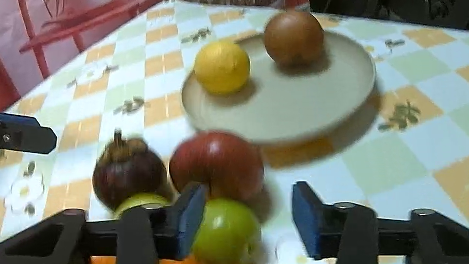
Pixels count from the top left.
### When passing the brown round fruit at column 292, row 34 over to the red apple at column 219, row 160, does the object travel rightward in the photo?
no

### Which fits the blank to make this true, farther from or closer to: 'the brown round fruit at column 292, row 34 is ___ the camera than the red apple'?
farther from

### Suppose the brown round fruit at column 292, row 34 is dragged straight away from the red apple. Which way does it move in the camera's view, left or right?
right

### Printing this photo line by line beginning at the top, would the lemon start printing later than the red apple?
no

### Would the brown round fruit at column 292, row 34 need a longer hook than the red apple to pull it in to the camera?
yes

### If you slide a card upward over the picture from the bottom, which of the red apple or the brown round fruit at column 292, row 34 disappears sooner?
the red apple

